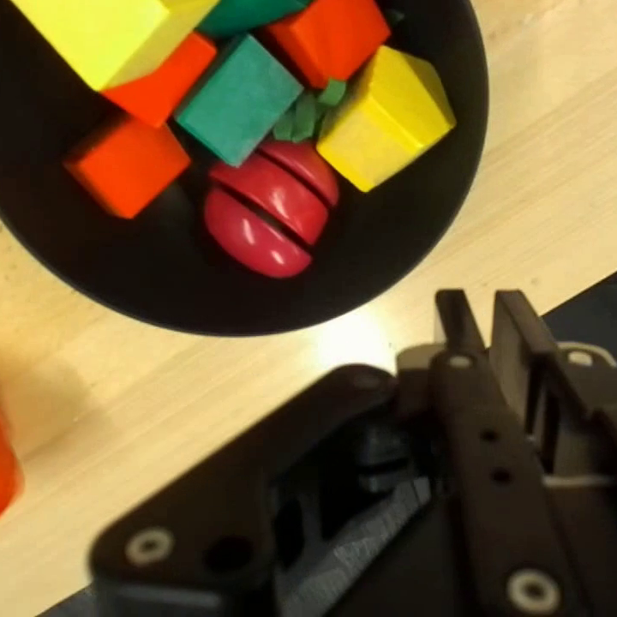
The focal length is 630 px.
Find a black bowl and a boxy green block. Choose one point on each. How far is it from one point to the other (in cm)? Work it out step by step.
Black bowl: pixel (156, 282), depth ≈ 23.7 cm
Boxy green block: pixel (236, 103), depth ≈ 21.5 cm
Offset in the image plane ≈ 7.0 cm
Depth offset = 23.7 - 21.5 = 2.2 cm
Straight-line distance = √(offset in the image plane² + depth offset²) = √(7.0² + 2.2²) = 7.3 cm
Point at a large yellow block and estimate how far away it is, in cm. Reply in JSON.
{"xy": [104, 38], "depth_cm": 16.5}
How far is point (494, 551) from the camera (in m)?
0.07
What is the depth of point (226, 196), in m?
0.24
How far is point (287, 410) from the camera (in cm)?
10.9
